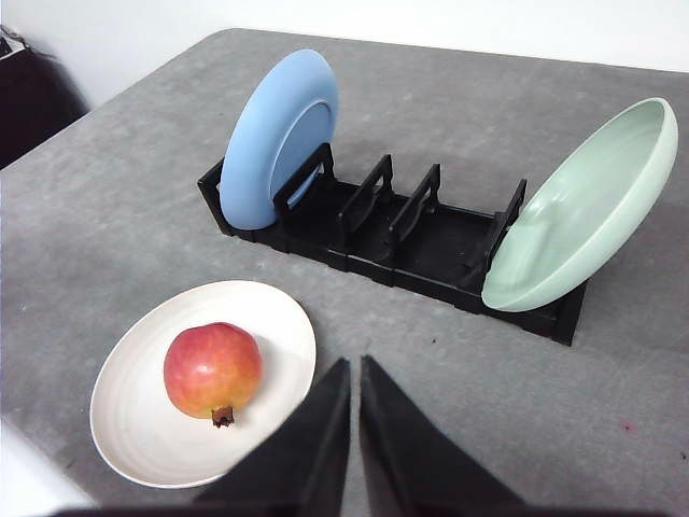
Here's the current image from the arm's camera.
[INFO] white plate pixel: column 134, row 421
[INFO] how much farther the spot at pixel column 65, row 422 is than the pomegranate at column 214, row 371 (m): 0.064
